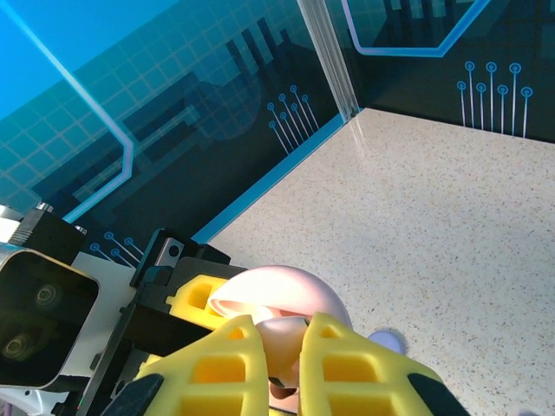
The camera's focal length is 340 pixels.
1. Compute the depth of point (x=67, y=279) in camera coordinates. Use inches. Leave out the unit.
4.9
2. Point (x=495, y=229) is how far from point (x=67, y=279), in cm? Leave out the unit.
53.7
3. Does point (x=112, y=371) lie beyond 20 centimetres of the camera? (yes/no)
no
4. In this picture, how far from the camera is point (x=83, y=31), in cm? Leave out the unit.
57.3
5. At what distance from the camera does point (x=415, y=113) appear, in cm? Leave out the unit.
75.1
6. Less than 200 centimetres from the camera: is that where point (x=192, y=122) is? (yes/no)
yes
